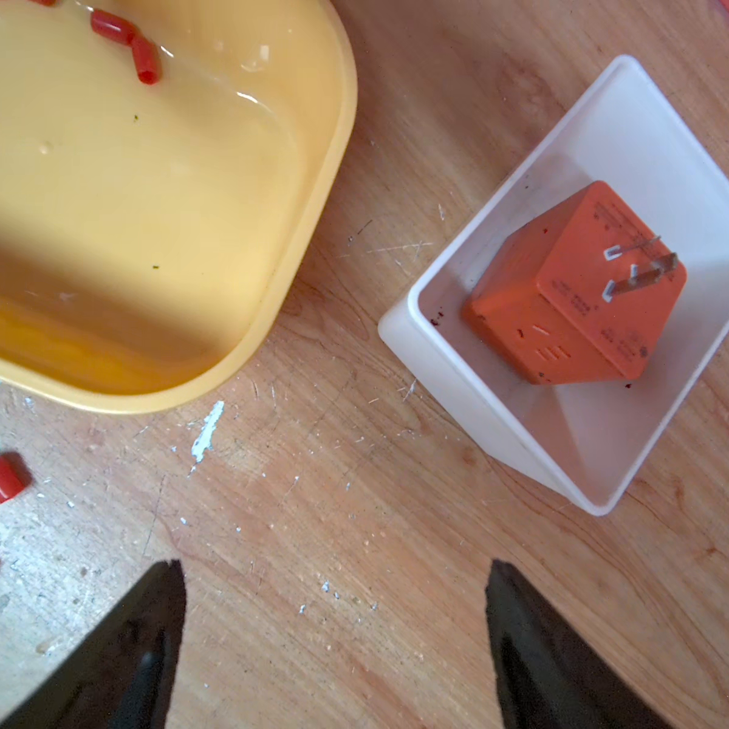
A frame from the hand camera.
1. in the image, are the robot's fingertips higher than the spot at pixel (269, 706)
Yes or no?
Yes
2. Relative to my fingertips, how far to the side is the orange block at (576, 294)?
93 millimeters to the right
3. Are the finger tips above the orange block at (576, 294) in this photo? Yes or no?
No
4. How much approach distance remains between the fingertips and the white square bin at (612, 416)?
~88 millimeters
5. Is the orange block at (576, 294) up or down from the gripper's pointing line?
Up
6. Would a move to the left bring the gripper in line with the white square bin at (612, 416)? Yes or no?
No
